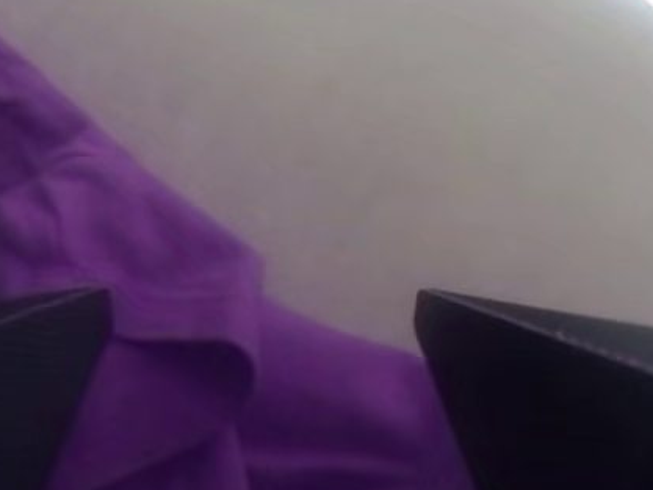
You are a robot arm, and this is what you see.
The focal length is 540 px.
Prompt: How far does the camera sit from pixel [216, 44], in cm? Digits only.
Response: 17.3

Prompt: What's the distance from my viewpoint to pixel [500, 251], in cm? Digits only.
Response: 16.6

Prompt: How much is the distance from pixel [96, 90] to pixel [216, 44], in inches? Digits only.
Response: 1.8

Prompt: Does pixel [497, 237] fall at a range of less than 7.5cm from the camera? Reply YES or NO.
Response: NO

